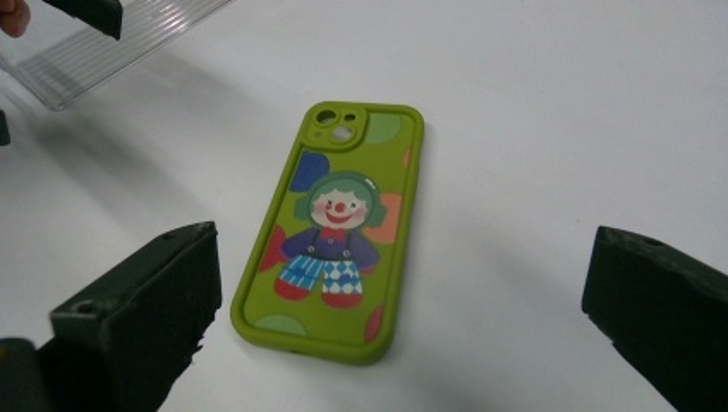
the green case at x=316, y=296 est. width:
74 mm
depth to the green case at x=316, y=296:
171 mm
